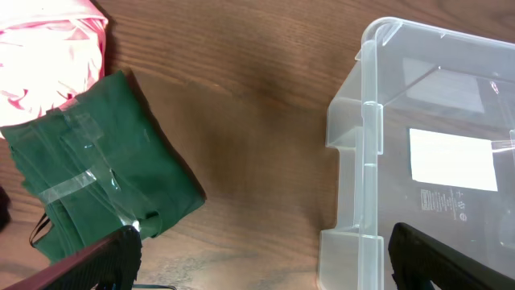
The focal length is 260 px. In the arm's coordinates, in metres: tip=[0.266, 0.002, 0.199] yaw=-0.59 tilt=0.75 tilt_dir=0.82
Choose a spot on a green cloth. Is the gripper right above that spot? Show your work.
Green cloth: pixel (93, 143)
Where the gripper would land: (230, 227)
Gap right in the picture ≈ -0.136 m
Gap up in the picture ≈ 0.076 m
Picture right, in the arm's axes = (cos(yaw), sin(yaw)) = (cos(-0.59), sin(-0.59)) = (0.831, -0.556)
Picture up, in the arm's axes = (-sin(yaw), cos(yaw)) = (0.556, 0.831)
Move = gap right × picture right + gap up × picture up = -0.136 × (0.831, -0.556) + 0.076 × (0.556, 0.831) = (-0.071, 0.139) m
Goal = tip + move = (0.266, 0.002) + (-0.071, 0.139) = (0.195, 0.141) m
Distance to move = √((-0.071)² + 0.139²) = 0.156 m
Lined up (within 0.02 m)? 0.156 ≥ 0.02, so no
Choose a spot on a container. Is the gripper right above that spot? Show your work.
Container: pixel (421, 113)
Where the gripper would land: (230, 227)
Gap right in the picture ≈ 0.255 m
Gap up in the picture ≈ 0.151 m
Picture right, in the arm's axes = (cos(yaw), sin(yaw)) = (cos(-0.59), sin(-0.59)) = (0.831, -0.556)
Picture up, in the arm's axes = (-sin(yaw), cos(yaw)) = (0.556, 0.831)
Move = gap right × picture right + gap up × picture up = 0.255 × (0.831, -0.556) + 0.151 × (0.556, 0.831) = (0.296, -0.016) m
Goal = tip + move = (0.266, 0.002) + (0.296, -0.016) = (0.562, -0.014) m
Distance to move = √(0.296² + (-0.016)²) = 0.296 m
Lined up (within 0.02 m)? 0.296 ≥ 0.02, so no
